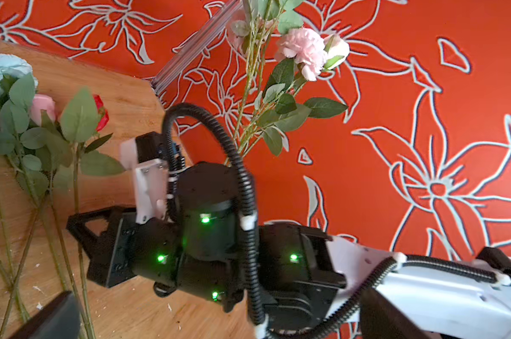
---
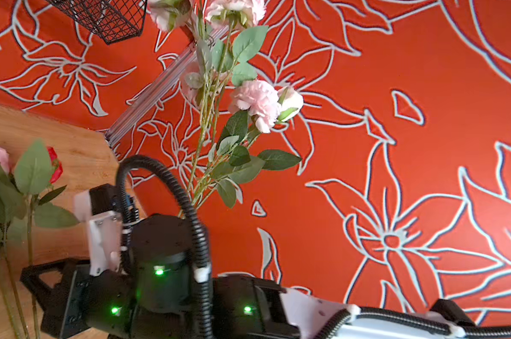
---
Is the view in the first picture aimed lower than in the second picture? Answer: yes
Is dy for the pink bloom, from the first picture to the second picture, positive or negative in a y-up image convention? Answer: negative
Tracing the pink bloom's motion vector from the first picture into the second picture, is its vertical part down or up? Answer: down
